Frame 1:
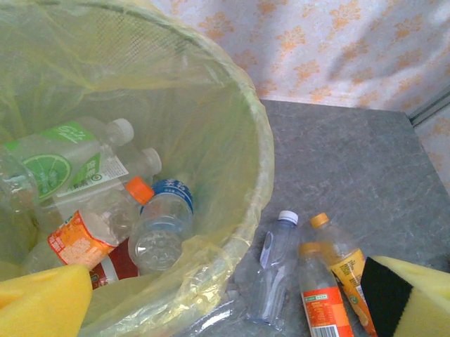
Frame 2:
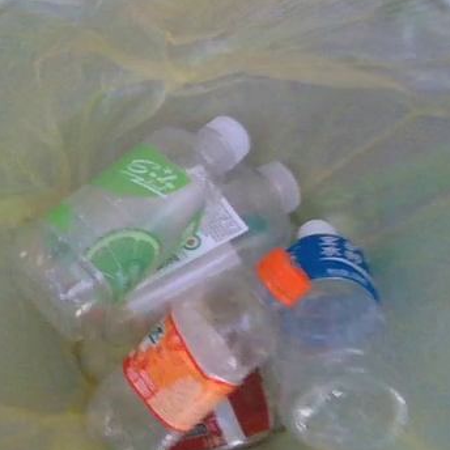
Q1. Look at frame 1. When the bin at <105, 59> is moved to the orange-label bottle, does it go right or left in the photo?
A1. Right.

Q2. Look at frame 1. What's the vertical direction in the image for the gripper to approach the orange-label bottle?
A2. Down.

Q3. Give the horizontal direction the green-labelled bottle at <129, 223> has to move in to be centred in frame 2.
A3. Right.

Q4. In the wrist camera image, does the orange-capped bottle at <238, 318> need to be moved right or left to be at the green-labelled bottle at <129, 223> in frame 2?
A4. Left.

